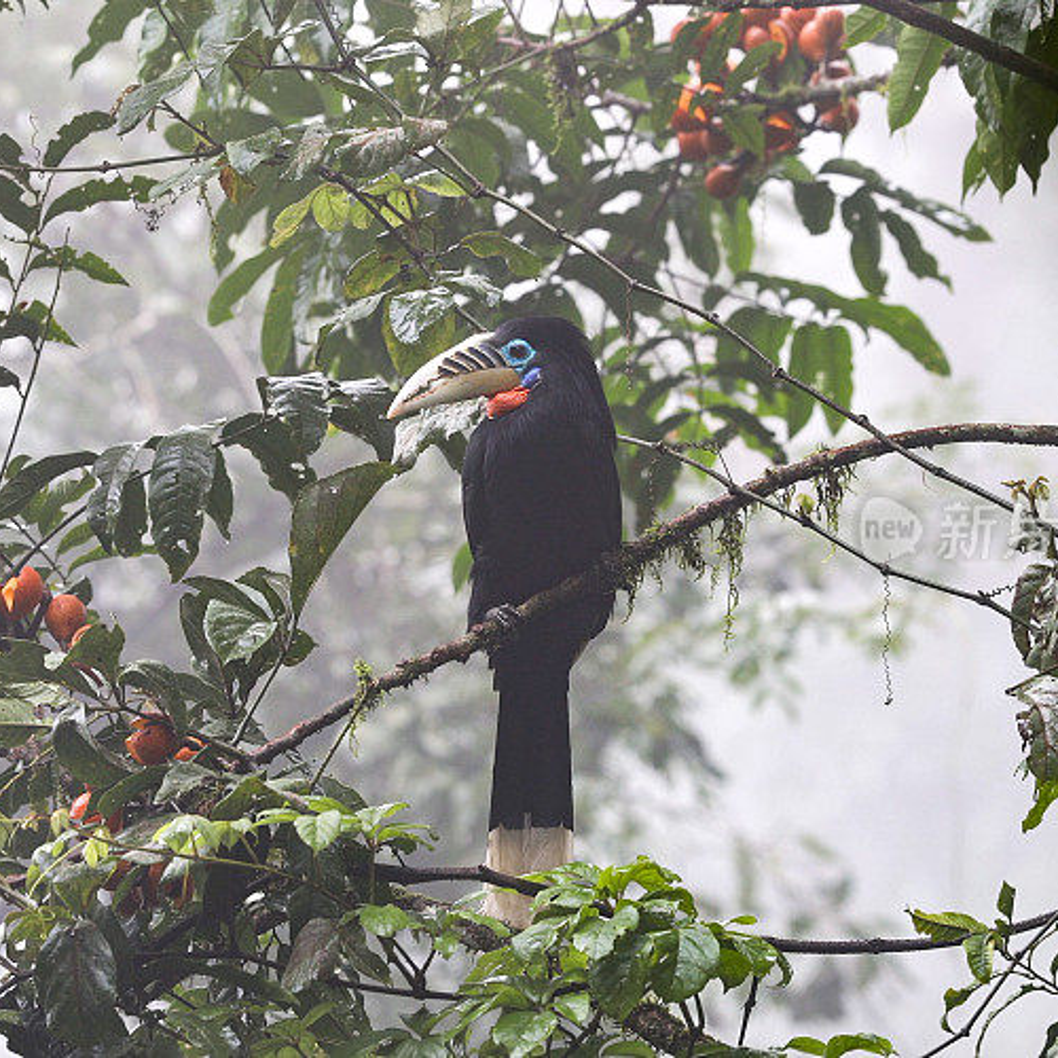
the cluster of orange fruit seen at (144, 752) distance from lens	3.27 m.
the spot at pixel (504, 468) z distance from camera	3.94 m.
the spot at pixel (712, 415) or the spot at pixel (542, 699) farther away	The spot at pixel (712, 415).
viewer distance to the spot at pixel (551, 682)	3.88 m.
